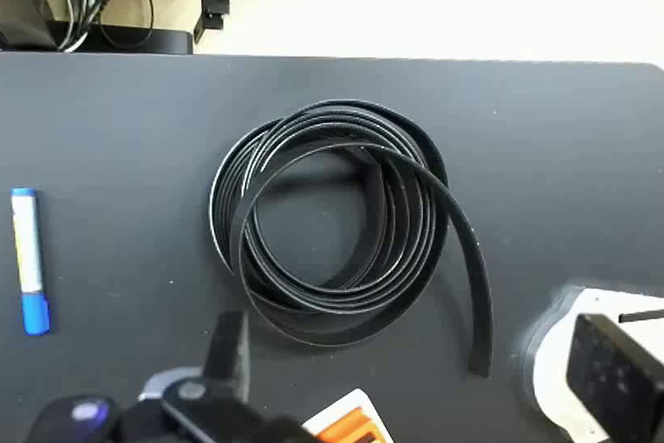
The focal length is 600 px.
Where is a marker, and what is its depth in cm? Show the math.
Location: (23, 195)
Edges: (23, 188), (37, 334)
Size in the image = sqrt((37 - 23)^2 + (334 - 188)^2) = 147 px
Real size ≈ 12.8 cm
Depth = focal length * real size / size in the image = 600 * 12.8 / 147 = 52.2 cm
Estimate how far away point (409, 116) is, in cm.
61.8
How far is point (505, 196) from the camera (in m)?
0.660
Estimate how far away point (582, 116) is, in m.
0.676
